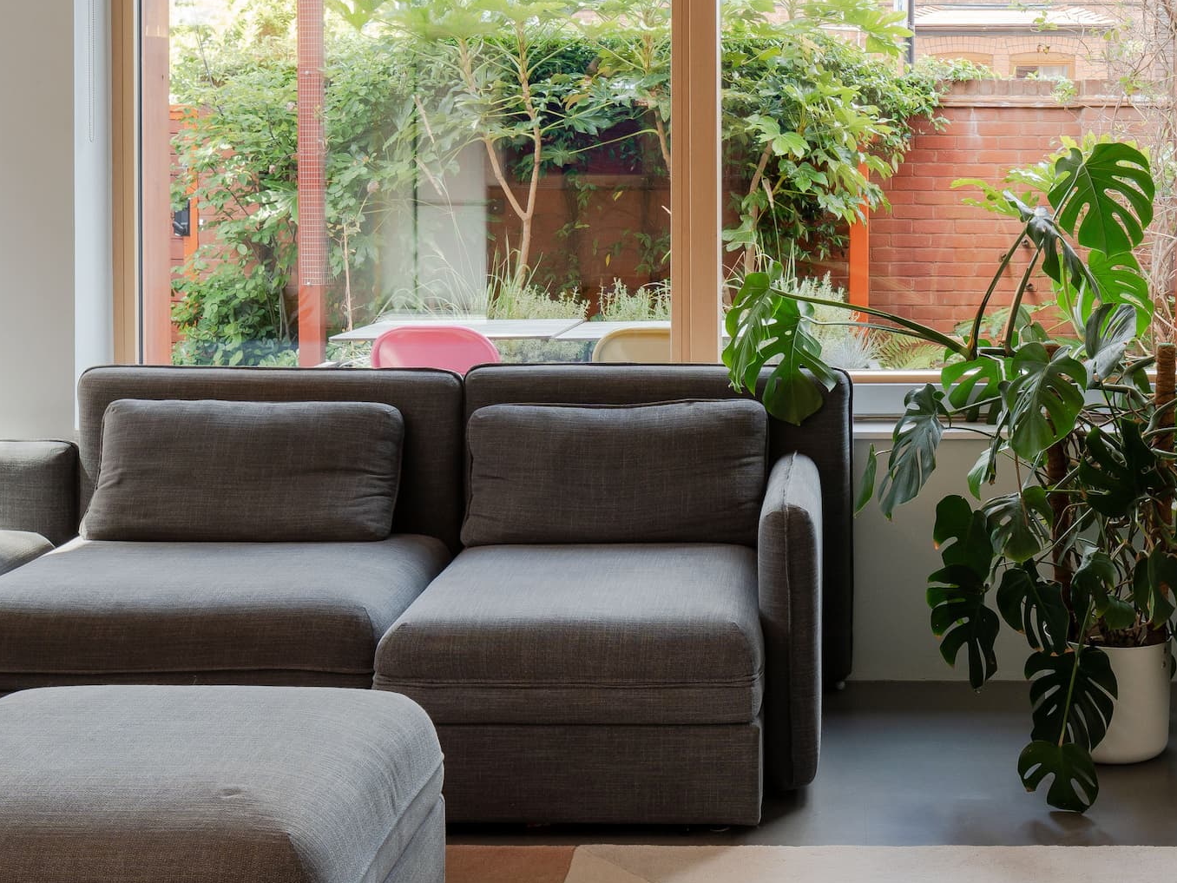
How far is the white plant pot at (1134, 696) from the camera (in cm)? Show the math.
Edges: (1136, 646), (1130, 763)
Real size: about 24.6 cm
Size in pixels = sqrt((1136 - 1130)^2 + (763 - 646)^2) = 117 px
Focal length: about 1750 px
Distance from the camera = focal length * real size / size in pixels = 1750 * 24.6 / 117 = 367.9 cm
